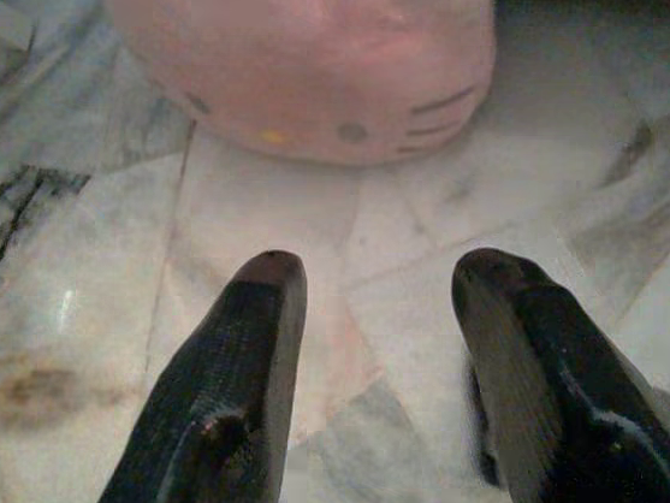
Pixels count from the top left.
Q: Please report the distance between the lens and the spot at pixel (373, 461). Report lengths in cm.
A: 61.9
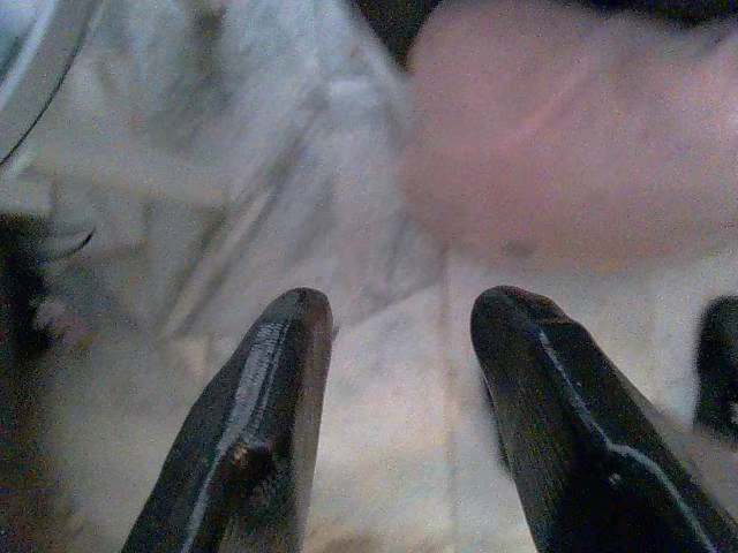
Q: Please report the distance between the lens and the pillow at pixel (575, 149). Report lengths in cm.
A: 33.9
